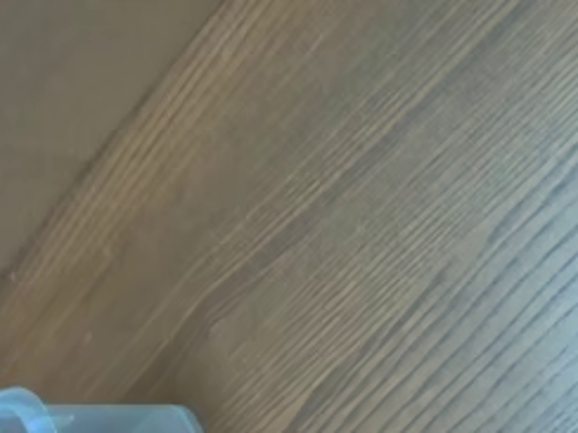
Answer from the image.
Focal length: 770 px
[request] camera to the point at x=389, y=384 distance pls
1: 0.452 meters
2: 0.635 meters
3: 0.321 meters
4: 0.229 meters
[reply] 1
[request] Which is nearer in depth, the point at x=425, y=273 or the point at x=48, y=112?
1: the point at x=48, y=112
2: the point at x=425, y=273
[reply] 2
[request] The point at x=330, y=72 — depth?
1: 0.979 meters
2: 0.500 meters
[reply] 2
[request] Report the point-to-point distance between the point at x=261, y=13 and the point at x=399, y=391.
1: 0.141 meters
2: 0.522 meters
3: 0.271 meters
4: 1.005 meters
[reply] 3
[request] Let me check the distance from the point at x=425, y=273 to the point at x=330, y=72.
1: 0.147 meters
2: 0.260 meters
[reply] 1
